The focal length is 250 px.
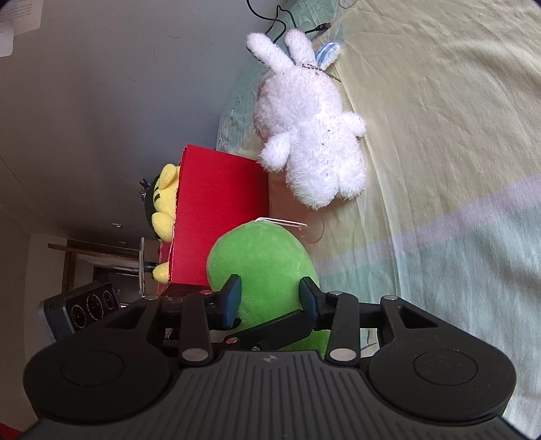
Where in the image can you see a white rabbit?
(311, 135)

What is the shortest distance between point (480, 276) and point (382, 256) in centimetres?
8.0

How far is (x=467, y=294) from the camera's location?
0.348 feet

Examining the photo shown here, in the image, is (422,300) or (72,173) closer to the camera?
(422,300)

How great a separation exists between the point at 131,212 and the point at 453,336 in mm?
1867

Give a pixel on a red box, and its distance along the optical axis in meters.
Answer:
(216, 216), 0.320 meters

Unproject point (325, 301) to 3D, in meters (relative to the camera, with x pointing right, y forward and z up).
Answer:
(0.022, 0.100, -0.034)

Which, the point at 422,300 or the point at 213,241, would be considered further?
the point at 213,241

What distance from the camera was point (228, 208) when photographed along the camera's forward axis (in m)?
0.33

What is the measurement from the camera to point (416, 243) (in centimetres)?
14.7

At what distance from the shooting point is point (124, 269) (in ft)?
12.01

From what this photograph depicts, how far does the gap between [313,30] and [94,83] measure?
2.396 feet

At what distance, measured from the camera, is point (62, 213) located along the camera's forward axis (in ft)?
5.16

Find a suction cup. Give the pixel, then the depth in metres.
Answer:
(314,226), 0.255 metres

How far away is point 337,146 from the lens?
0.18 m

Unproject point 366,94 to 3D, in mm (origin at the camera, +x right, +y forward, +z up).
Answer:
(90, 205, 117)

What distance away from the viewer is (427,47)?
0.453ft

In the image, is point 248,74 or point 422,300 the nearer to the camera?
point 422,300

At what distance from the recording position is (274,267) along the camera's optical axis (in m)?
0.16

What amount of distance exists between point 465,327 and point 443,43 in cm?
19.9
